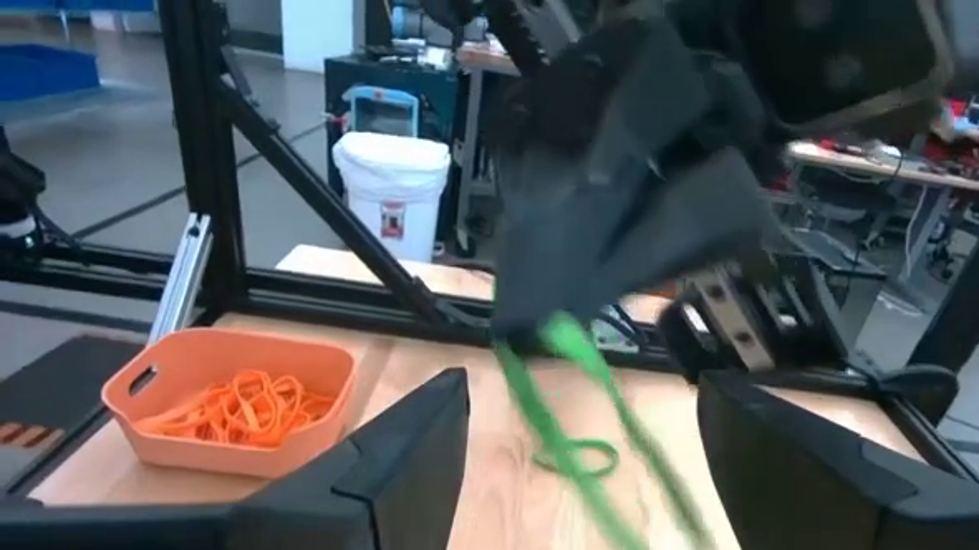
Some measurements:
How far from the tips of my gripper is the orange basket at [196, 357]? 42.0 cm
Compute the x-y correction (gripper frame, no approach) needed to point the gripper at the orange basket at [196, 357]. 27.8 cm left / 13.5 cm down
